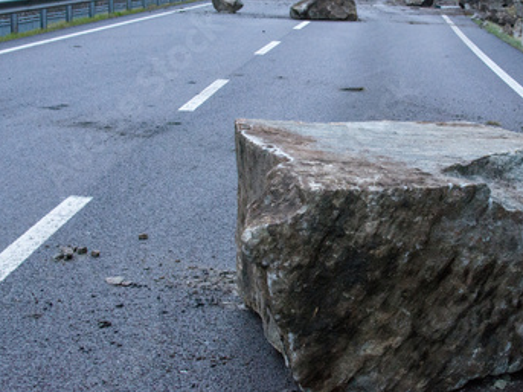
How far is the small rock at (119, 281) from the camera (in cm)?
408.2
